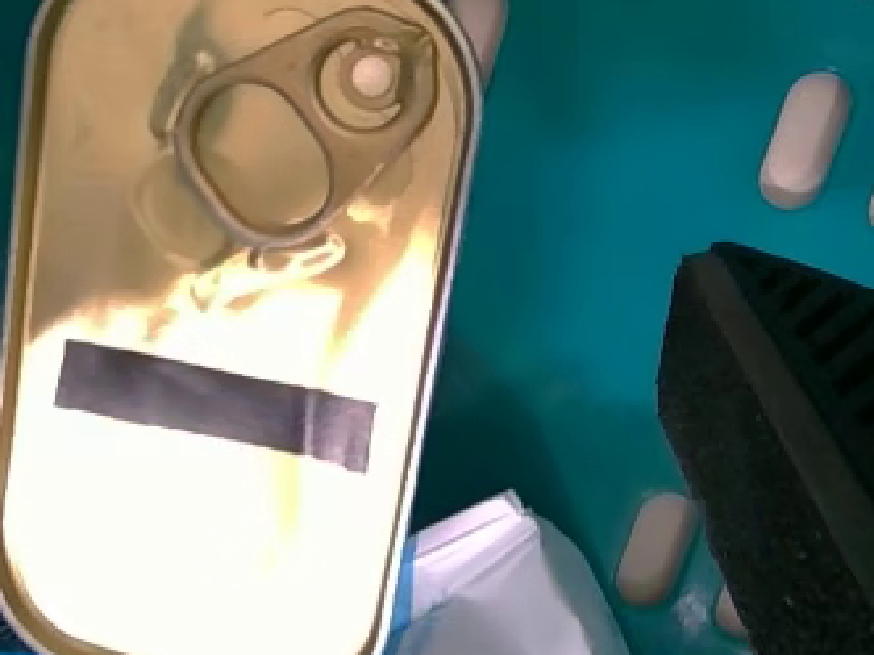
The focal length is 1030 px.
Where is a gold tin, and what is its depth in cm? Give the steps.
Position in the image: (232, 364)
Endpoints: (10, 296), (435, 356)
Size in pixels = √((435 − 10)² + (356 − 296)²) = 429 px
True size ≈ 5.7 cm
Distance = focal length × true size ÷ size in pixels = 1030 × 5.7 ÷ 429 = 13.7 cm
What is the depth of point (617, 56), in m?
0.166
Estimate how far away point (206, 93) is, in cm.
12.8
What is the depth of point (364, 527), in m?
0.135
